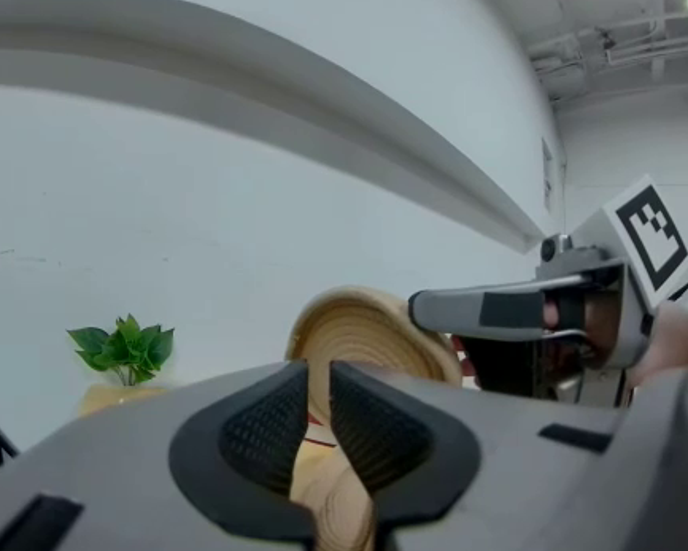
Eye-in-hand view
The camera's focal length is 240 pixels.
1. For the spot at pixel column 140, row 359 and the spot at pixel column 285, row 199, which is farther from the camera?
Between the spot at pixel column 285, row 199 and the spot at pixel column 140, row 359, the one that lies farther from the camera is the spot at pixel column 285, row 199.
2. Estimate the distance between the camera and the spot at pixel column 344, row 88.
The depth of the spot at pixel column 344, row 88 is 0.463 metres.
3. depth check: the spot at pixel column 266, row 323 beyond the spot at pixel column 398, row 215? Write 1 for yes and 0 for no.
0
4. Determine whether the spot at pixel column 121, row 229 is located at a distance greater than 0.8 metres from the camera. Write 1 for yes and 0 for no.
0
